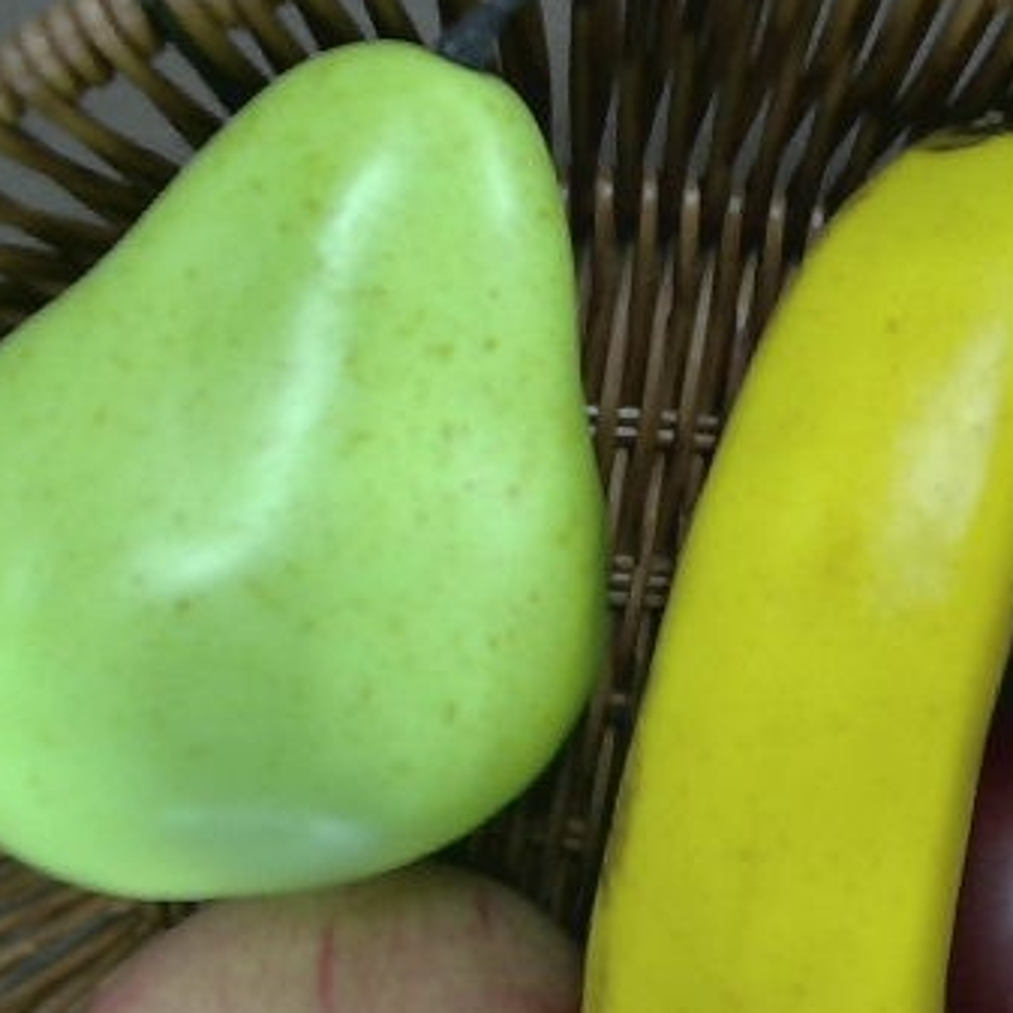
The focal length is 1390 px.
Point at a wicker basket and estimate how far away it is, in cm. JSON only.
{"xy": [43, 103], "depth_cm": 14.2}
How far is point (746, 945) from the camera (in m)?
0.123
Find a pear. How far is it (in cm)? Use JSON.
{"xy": [241, 497], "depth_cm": 12.6}
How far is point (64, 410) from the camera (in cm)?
12.9
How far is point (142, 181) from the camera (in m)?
0.157
